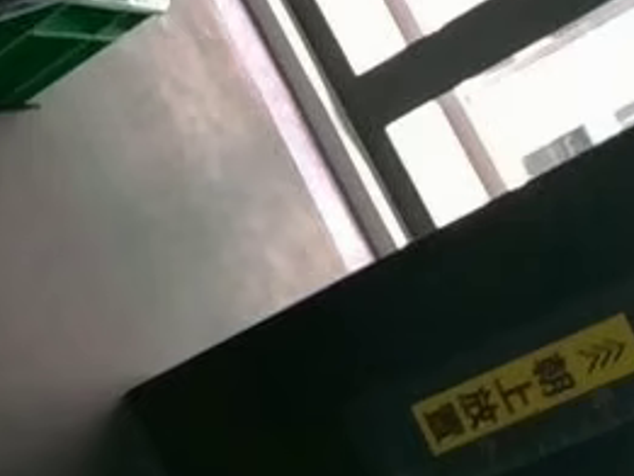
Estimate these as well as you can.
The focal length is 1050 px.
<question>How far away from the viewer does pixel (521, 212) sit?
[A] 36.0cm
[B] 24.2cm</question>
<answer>[A] 36.0cm</answer>
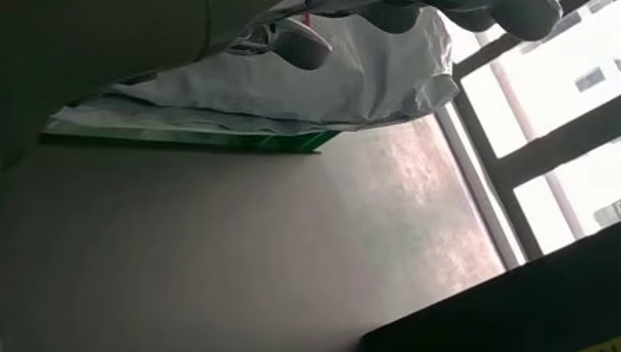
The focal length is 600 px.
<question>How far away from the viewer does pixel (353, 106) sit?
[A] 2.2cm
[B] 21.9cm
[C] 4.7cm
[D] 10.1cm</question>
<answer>[B] 21.9cm</answer>
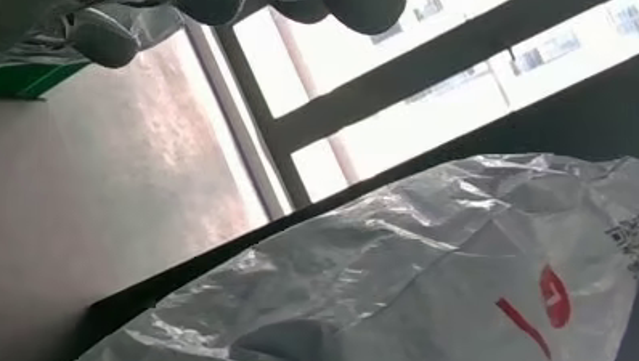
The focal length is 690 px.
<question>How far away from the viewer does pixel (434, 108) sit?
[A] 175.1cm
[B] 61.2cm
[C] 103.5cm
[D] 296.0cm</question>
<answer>[D] 296.0cm</answer>
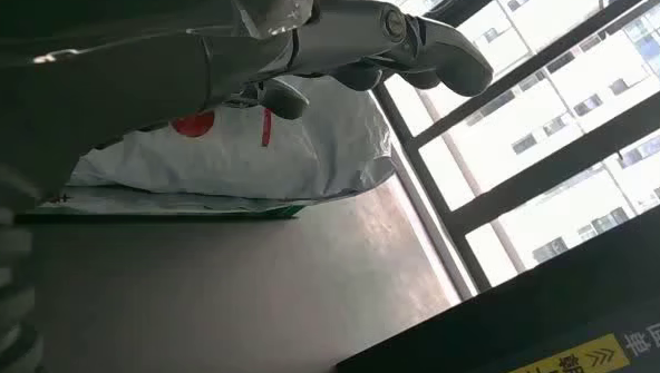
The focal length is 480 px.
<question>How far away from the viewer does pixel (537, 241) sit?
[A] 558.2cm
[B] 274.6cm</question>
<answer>[B] 274.6cm</answer>
